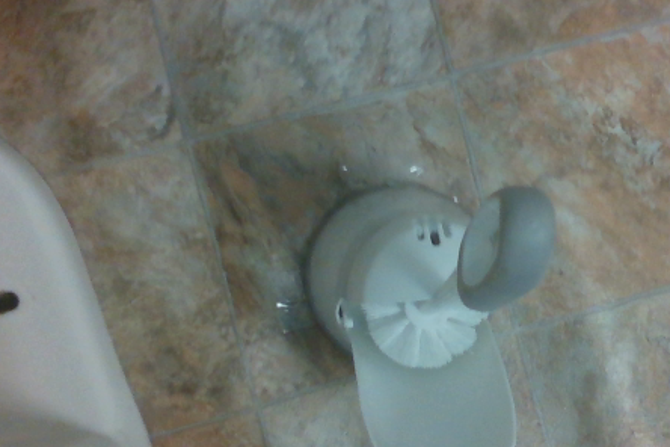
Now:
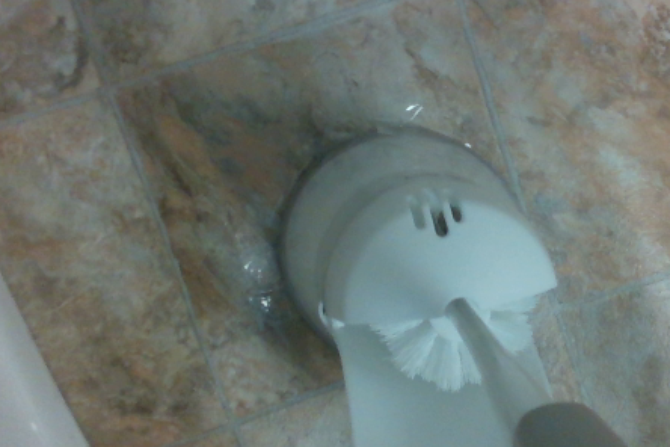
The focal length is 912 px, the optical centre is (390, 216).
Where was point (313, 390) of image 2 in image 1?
[321, 384]
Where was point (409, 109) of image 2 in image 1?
[413, 171]
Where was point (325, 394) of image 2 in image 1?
[331, 388]
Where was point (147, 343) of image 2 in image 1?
[197, 337]
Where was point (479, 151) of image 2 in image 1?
[464, 205]
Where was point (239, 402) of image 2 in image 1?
[263, 389]
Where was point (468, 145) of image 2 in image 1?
[456, 200]
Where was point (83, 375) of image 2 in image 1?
[143, 359]
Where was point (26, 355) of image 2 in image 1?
[105, 339]
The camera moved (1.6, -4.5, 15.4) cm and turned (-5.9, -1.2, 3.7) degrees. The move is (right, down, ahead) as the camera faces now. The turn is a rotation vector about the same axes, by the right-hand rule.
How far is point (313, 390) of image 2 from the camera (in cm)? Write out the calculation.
In image 1: (321, 384)
Lens distortion: small
With the camera's turn undone = (321, 384) rotated by (5.9, 1.2, -3.7) degrees = (349, 292)
Parallax in y = 292 - 390 = -98 px
Pixels from centre = 292 - 216 = 76 px
Depth = (focal length · move down - pixels from centre · move ahead) / parallax = (912 · (-4.5) - 76 · 15.4) / (-98) = (-4104 - 1170.4) / (-98) = -5274.4 / (-98) = 53.8 cm
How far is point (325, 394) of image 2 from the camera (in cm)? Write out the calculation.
In image 1: (331, 388)
Lens distortion: small
With the camera's turn undone = (331, 388) rotated by (5.9, 1.2, -3.7) degrees = (359, 295)
Parallax in y = 295 - 394 = -99 px
Pixels from centre = 295 - 216 = 79 px
Depth = (focal length · move down - pixels from centre · move ahead) / parallax = (912 · (-4.5) - 79 · 15.4) / (-99) = (-4104 - 1216.6) / (-99) = -5320.6 / (-99) = 53.7 cm
